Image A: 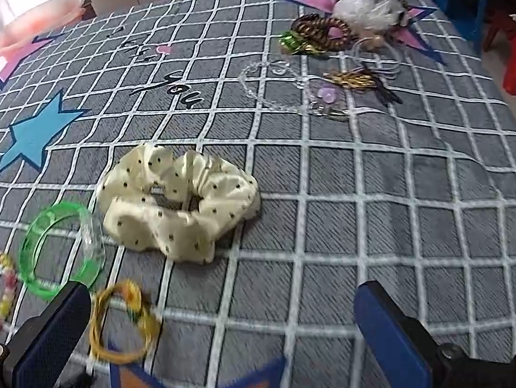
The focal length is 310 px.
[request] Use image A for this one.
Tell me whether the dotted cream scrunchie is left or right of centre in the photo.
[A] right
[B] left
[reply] B
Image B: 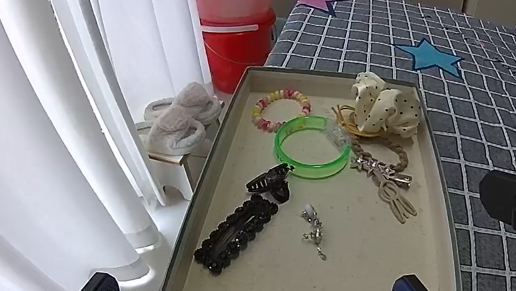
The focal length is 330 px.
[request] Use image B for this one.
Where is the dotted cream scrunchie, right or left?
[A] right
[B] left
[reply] A
